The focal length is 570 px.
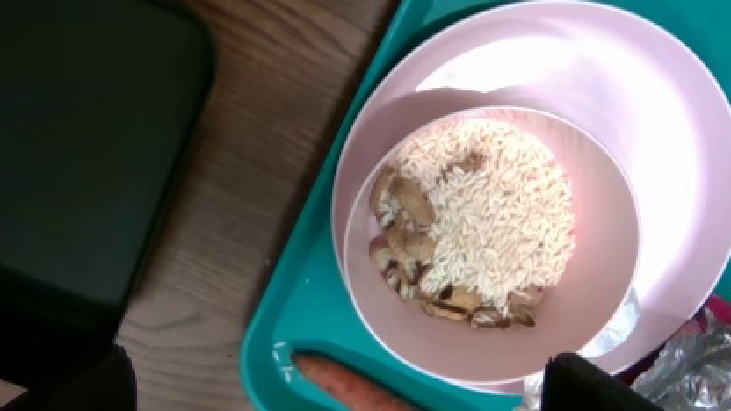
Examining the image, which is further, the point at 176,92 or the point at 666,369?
the point at 666,369

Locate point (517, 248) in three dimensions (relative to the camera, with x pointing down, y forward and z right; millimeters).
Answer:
(19, 260, 68)

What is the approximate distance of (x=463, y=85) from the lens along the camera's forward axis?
10.11 inches

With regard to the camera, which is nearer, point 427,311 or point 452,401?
point 427,311

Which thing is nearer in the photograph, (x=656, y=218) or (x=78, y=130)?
(x=78, y=130)

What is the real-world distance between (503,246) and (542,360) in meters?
0.051

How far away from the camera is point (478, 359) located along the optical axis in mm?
259

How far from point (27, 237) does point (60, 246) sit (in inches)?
0.65

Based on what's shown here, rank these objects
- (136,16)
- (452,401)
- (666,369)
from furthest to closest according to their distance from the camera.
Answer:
1. (452,401)
2. (666,369)
3. (136,16)

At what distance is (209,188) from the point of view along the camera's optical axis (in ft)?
0.897

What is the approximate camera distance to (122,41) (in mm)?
247

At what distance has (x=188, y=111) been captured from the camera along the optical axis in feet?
0.849

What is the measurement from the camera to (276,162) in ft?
0.891

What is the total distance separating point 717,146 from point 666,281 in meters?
0.069

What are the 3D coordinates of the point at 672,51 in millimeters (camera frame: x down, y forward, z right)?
(-66, 246, 131)

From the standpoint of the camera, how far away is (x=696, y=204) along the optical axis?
27.5 centimetres

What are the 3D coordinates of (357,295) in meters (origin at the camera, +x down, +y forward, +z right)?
(0.039, 0.249, -0.004)

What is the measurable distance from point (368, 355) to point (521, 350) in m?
0.081

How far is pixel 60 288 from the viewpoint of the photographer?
28.1cm

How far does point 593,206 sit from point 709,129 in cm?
6.4

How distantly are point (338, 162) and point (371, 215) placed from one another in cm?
3.0

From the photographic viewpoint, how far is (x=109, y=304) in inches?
11.25

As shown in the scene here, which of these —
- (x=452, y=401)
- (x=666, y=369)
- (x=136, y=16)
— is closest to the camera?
(x=136, y=16)
